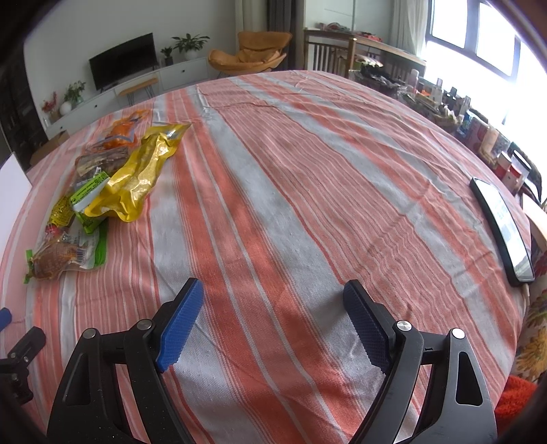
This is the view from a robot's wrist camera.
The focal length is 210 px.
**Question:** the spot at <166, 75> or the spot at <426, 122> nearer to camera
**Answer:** spot at <426, 122>

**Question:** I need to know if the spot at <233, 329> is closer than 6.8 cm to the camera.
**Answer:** No.

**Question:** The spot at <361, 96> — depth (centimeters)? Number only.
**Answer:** 37.6

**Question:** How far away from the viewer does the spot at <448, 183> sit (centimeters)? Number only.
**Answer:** 19.4

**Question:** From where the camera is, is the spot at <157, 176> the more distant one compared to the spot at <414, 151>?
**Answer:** No.

